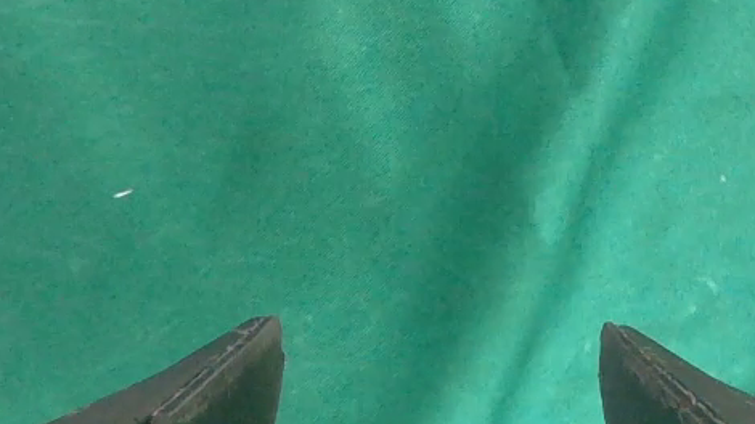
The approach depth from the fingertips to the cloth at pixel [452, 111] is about 6.7 centimetres.
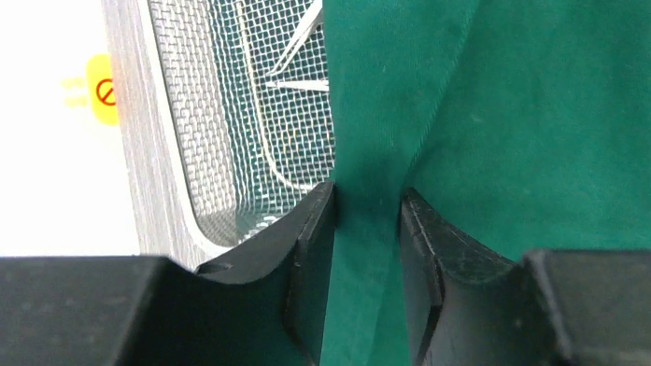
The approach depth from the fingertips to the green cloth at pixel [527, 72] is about 5.2 centimetres.
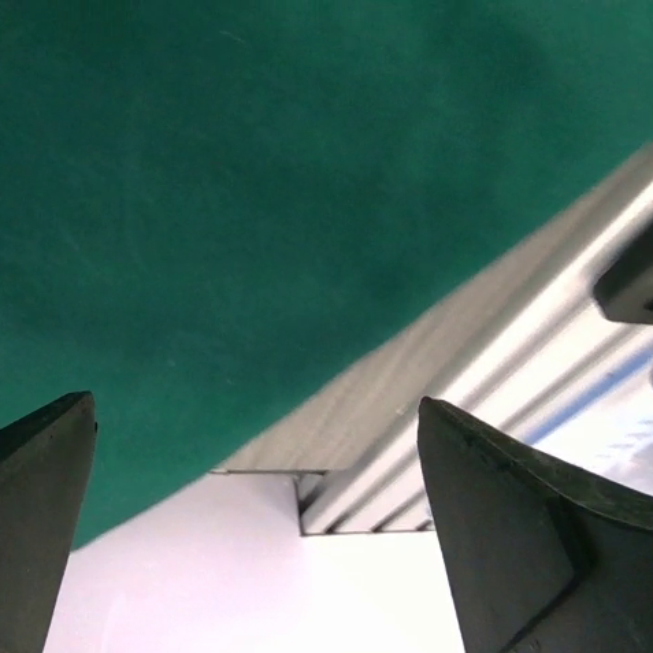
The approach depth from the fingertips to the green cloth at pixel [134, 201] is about 1.3 centimetres.
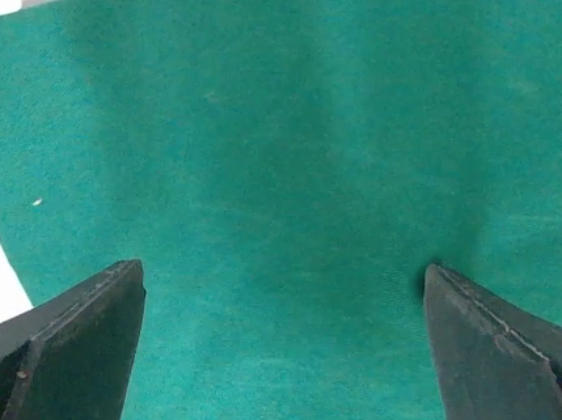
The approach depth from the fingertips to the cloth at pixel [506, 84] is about 1.9 centimetres.
